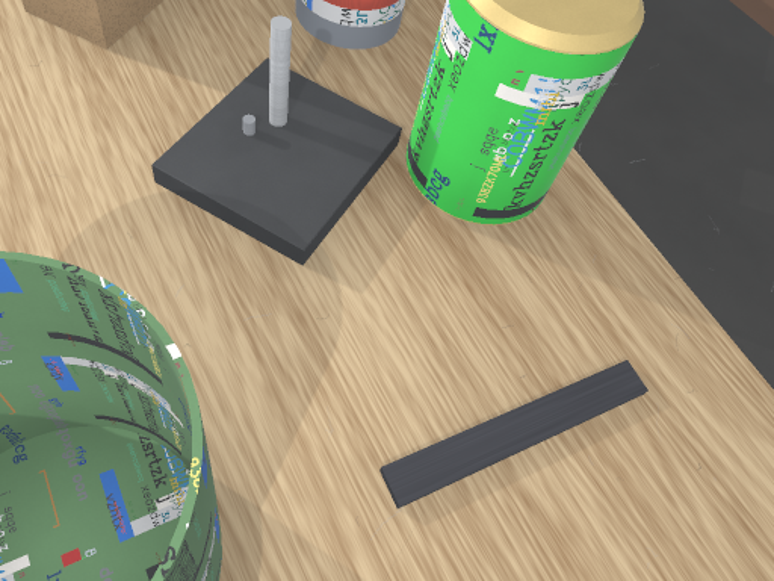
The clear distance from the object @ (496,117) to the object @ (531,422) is 8 cm.
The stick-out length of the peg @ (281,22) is 5 cm.
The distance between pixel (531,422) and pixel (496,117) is 12 cm.
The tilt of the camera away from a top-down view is 33°.
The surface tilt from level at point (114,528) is 0°.
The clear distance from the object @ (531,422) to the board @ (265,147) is 10 cm.
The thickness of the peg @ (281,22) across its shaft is 1 cm.
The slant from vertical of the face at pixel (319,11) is 1°.
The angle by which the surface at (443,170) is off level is 90°.
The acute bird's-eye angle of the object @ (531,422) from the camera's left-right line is 26°.
